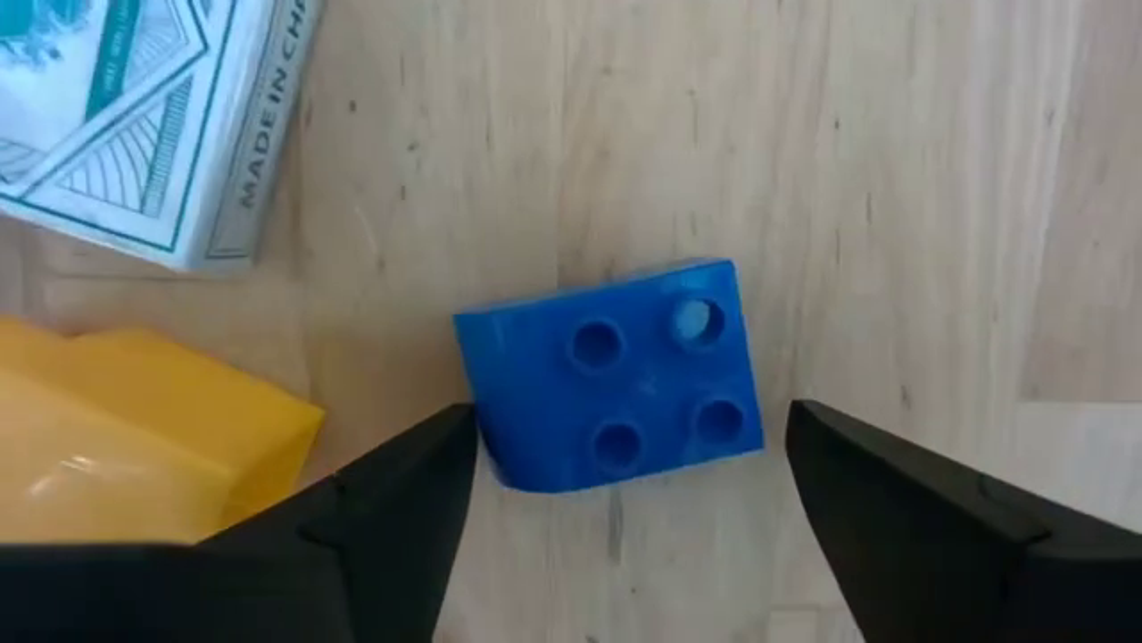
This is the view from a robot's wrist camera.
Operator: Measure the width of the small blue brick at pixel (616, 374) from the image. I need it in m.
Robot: 0.030
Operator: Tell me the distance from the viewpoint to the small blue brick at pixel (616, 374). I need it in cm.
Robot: 8.9
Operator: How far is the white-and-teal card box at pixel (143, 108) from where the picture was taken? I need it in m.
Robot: 0.081
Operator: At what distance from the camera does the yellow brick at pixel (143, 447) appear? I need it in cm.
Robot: 7.7
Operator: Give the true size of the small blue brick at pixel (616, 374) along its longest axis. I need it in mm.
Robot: 45
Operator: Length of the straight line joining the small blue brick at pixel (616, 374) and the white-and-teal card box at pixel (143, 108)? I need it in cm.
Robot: 7.8
